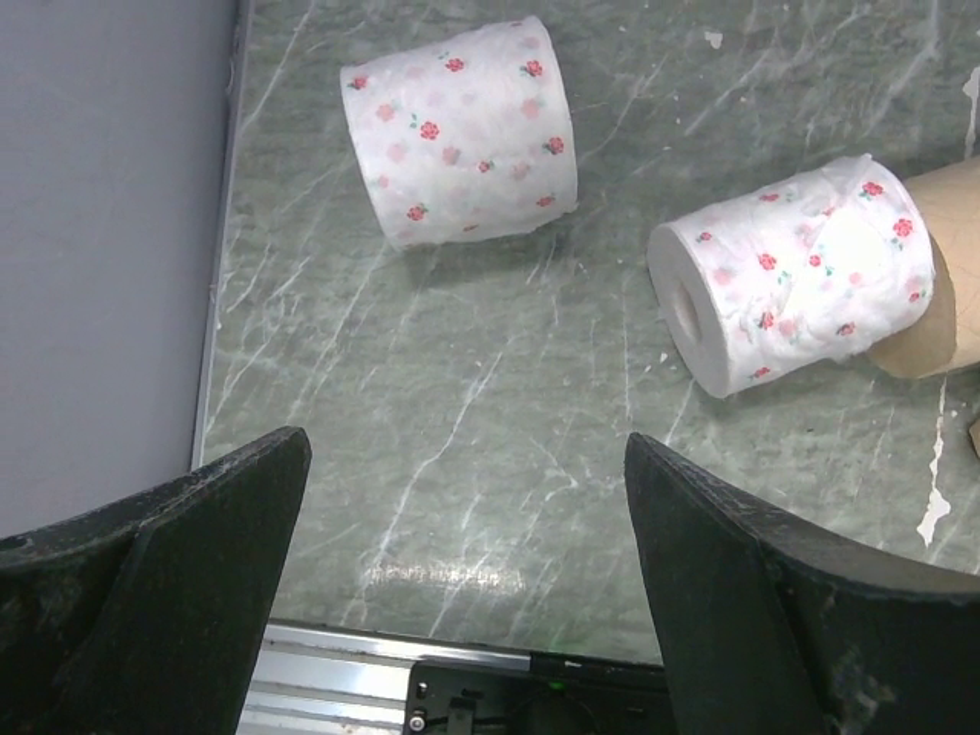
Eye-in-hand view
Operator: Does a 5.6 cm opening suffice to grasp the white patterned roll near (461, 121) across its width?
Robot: no
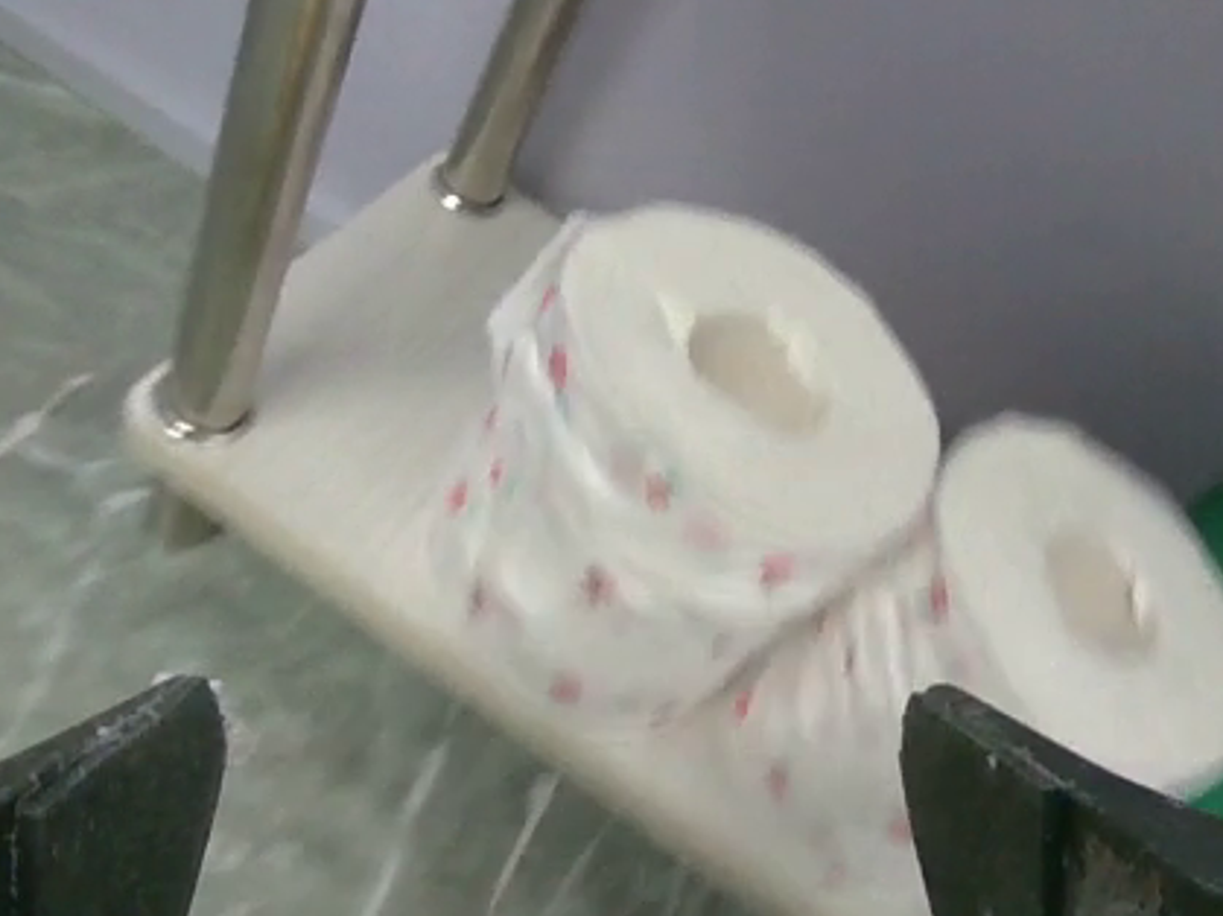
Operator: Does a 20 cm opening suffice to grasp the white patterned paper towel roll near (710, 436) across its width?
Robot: yes
